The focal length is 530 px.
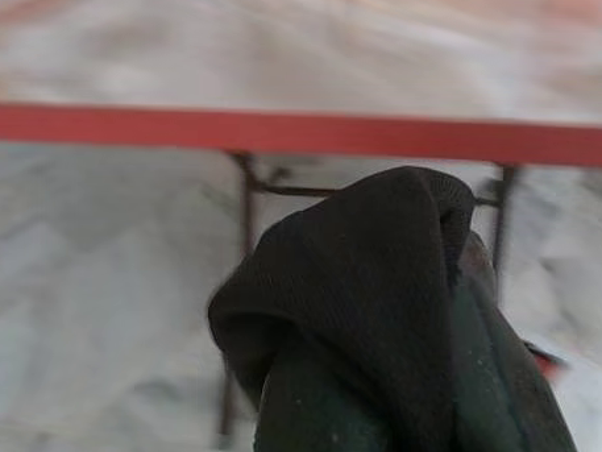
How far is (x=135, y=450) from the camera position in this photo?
844mm

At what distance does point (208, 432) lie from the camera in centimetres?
84.8

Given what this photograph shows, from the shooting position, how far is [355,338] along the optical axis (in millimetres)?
59

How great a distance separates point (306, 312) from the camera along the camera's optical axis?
0.063 metres

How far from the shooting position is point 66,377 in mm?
920

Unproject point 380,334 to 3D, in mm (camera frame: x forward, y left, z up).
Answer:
(59, -9, -12)

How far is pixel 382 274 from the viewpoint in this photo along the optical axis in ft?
0.207

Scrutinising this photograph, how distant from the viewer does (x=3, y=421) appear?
2.917ft

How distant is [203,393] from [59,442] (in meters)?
0.228

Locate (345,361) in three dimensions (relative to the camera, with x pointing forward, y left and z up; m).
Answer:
(0.059, -0.005, -0.015)

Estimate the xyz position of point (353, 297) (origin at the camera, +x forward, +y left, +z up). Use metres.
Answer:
(0.062, -0.006, -0.008)

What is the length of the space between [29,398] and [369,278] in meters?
0.993

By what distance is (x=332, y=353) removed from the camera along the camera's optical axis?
0.198 feet

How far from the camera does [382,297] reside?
61mm
